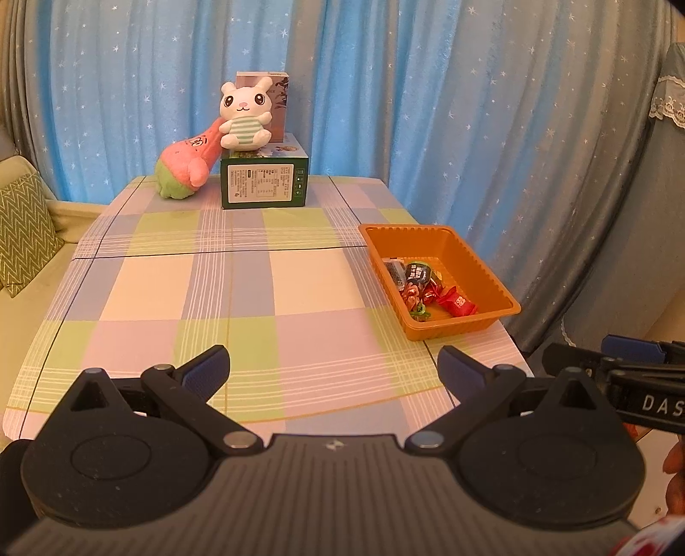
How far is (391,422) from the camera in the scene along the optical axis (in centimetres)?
35.4

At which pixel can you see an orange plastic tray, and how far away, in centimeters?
(497, 286), 49.6 centimeters

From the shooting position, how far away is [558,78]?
0.740 metres

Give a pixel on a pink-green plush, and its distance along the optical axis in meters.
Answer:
(186, 167), 0.677 meters

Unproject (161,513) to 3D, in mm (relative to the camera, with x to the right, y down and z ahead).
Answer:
(-28, 40, 35)

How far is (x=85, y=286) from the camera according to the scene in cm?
44.6

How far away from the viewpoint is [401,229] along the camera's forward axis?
614mm

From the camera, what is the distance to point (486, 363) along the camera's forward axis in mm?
437

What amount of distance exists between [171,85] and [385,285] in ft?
3.040

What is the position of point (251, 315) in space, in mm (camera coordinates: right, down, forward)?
(-125, 68, 469)

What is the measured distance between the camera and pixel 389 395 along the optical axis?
386mm

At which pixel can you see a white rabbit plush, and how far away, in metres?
[244, 116], 0.637 metres

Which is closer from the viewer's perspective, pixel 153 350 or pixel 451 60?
pixel 153 350

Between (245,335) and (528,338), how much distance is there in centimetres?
148.9

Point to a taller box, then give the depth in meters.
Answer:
(278, 92), 0.701 meters

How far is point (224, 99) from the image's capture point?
634 millimetres

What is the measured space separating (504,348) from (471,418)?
0.480 m

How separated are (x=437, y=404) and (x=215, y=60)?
1.092 meters

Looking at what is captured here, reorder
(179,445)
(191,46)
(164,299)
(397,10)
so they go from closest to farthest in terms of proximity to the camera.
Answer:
1. (179,445)
2. (164,299)
3. (397,10)
4. (191,46)

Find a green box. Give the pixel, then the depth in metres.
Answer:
(264, 180), 0.697 metres

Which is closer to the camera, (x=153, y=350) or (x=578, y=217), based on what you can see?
(x=153, y=350)

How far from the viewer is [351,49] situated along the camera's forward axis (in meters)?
0.819

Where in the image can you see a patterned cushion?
[24,240]
